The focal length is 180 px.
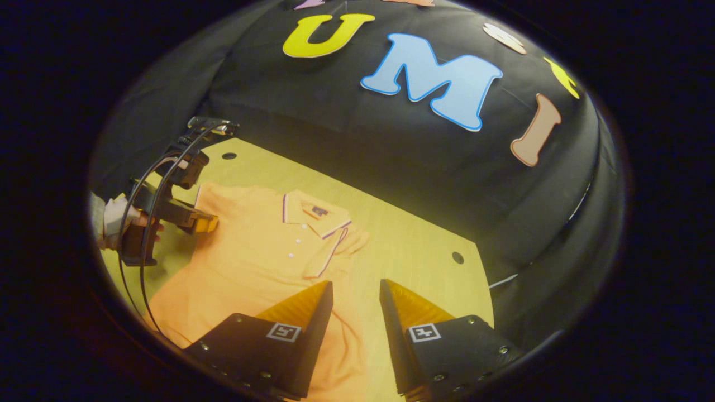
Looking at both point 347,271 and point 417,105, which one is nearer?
point 347,271

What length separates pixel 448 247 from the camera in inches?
20.65

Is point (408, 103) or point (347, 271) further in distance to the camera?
point (408, 103)

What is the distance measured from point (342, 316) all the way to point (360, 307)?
44mm

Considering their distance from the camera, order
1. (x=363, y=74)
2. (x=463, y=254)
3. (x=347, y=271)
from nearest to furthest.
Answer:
(x=347, y=271)
(x=363, y=74)
(x=463, y=254)

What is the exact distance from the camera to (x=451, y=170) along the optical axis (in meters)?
0.484

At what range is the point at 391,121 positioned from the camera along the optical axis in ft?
1.472

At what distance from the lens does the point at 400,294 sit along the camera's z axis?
115mm

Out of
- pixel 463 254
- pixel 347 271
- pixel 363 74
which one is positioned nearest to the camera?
pixel 347 271

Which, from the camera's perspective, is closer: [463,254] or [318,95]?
[318,95]

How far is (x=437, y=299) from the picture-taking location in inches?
12.84

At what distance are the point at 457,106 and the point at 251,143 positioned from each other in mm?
766

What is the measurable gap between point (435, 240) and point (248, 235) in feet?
1.723

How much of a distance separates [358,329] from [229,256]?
9.87 inches

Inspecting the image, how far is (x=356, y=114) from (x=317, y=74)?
0.218 meters

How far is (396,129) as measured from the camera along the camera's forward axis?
459 mm

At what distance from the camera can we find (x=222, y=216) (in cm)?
30.2

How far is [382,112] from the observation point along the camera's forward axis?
44.0 cm

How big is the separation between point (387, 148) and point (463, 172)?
0.249m

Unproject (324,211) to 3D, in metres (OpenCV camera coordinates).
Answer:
(-0.086, 0.018, 0.446)

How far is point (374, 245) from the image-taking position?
417 millimetres

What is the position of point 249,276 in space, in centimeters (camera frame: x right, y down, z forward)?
(-17.3, 12.7, 22.6)

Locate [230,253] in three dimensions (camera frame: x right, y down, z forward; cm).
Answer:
(-21.7, 9.2, 23.6)
